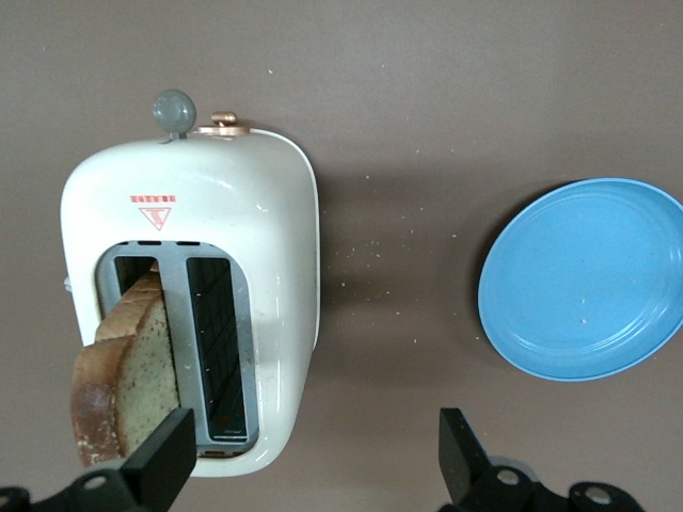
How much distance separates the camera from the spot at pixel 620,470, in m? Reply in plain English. The spot at pixel 620,470 has a depth from the camera of 0.469 m.
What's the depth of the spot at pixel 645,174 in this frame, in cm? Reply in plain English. The spot at pixel 645,174 lies at roughly 36.1 cm from the camera.
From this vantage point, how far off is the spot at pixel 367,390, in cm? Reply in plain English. Looking through the camera, the spot at pixel 367,390 is about 44.4 cm away.
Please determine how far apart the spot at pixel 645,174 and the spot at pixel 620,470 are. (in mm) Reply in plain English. A straight line from the spot at pixel 645,174 to the spot at pixel 620,470 would be 338 mm long.
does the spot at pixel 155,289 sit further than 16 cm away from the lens yes
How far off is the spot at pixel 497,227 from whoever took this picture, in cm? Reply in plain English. The spot at pixel 497,227 sits 38.0 cm from the camera.
